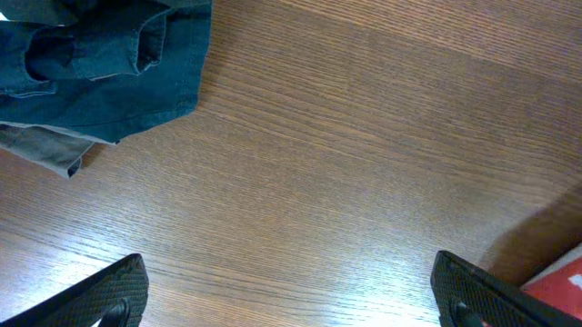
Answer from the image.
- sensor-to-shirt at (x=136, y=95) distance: 20.7 cm
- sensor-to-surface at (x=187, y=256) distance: 28.2 cm
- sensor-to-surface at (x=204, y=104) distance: 25.2 cm
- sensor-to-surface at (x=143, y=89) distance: 20.8 cm
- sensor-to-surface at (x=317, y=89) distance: 24.7 cm
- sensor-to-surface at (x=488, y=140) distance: 25.2 cm
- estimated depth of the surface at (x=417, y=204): 26.6 cm
